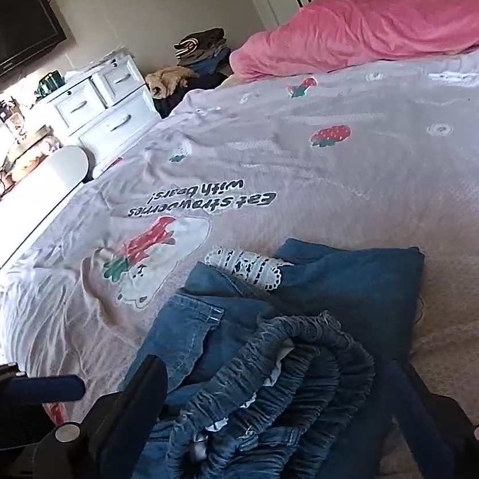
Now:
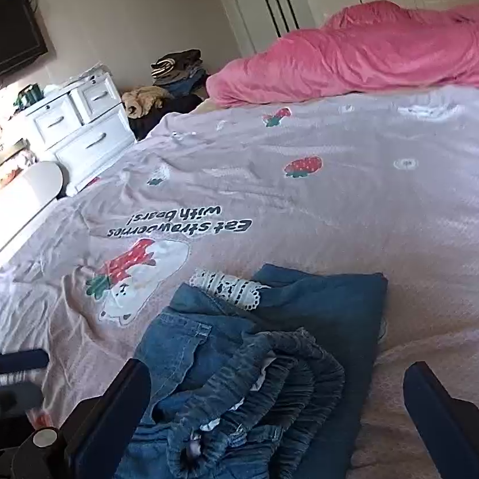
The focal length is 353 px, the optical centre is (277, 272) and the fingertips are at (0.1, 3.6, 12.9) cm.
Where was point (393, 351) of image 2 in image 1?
[430, 337]
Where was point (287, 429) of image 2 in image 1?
[305, 431]
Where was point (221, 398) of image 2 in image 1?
[229, 395]
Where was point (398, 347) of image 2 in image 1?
[436, 332]
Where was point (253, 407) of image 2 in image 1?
[267, 406]
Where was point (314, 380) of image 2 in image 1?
[339, 373]
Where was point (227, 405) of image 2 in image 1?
[235, 402]
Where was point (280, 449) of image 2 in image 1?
[297, 454]
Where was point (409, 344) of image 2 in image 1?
[449, 329]
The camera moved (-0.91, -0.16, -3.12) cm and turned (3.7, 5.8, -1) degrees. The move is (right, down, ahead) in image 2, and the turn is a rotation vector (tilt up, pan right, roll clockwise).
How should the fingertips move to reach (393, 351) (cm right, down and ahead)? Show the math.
Same point in image 1: (430, 337)
Lens distortion: too large to triangulate
Estimated depth: about 23.1 cm
Right of the camera: about 8.0 cm
Down from the camera: about 5.5 cm
Offset = (right, down, depth) - fingertips = (8.0, 5.5, 23.1) - (0.1, 3.6, 12.9) = (7.9, 1.9, 10.2) cm
Between the fingers? no
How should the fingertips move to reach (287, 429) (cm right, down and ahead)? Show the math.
Same point in image 1: (305, 431)
Lens distortion: noticeable, but triangulation still works here
Without the rotation = (305, 431) rotated by (-3.7, -5.8, 1) degrees = (266, 459)
Parallax in y = 459 - 429 = 30 px
Pixels from centre = 459 - 272 = 187 px
Depth = (focal length * move down - pixels from centre * move ahead) / parallax = (353 * (-0.16) - 187 * (-3.12)) / 30 = (-56.48 - (-583.44)) / 30 = 526.96 / 30 = 17.6 cm
Right of the camera: about 0.5 cm
Down from the camera: about 8.4 cm
Offset = (right, down, depth) - fingertips = (0.5, 8.4, 17.6) - (0.1, 3.6, 12.9) = (0.4, 4.8, 4.7) cm
Between the fingers? no
